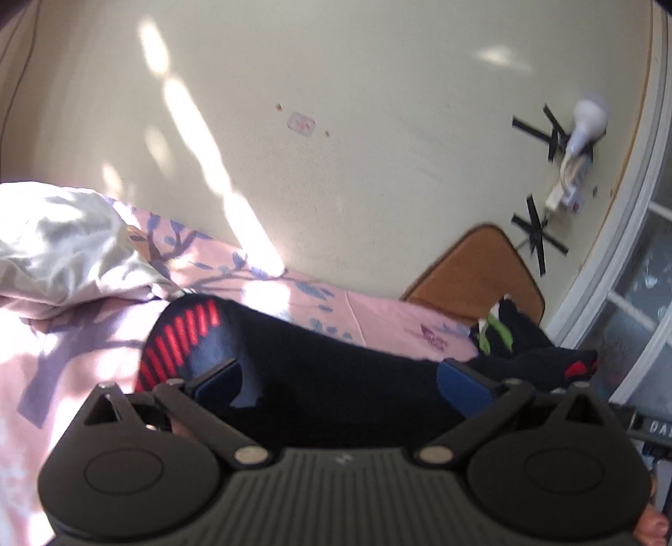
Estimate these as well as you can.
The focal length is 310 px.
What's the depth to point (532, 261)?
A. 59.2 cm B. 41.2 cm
A
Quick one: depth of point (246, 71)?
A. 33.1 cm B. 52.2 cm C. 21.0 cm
A
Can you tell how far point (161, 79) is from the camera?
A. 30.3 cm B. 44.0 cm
A
